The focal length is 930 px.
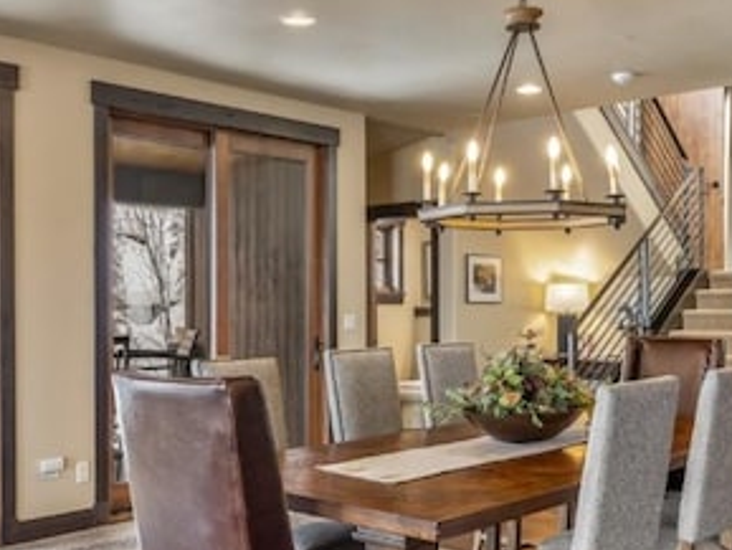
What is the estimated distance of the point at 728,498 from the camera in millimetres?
2755

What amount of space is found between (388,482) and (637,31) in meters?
2.91

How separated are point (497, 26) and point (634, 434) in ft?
9.08

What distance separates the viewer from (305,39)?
4.81 metres

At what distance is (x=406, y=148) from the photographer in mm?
8148

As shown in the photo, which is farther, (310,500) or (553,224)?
(553,224)

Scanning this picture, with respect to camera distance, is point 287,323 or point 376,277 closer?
point 287,323

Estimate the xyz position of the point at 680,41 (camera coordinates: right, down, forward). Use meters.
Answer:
(1.63, -1.21, 4.78)

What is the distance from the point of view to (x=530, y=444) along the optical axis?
3359mm

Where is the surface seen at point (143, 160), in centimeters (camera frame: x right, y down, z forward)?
(-131, -67, 554)

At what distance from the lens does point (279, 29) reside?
15.2 feet

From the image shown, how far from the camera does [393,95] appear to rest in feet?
20.0

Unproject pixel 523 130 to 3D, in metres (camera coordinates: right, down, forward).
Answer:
(1.46, -1.33, 8.59)

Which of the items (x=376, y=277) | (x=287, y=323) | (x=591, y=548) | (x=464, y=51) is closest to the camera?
(x=591, y=548)

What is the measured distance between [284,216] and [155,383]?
4.02 m

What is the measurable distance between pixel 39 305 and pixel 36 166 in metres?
0.73

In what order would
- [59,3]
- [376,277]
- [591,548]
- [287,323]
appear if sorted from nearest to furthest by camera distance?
1. [591,548]
2. [59,3]
3. [287,323]
4. [376,277]

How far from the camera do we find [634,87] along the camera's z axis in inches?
228

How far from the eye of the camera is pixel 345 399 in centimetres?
391

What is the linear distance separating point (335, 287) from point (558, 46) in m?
2.33

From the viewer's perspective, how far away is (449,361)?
4263 mm

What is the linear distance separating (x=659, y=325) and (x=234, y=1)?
4.50 metres

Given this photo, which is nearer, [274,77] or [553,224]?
[553,224]
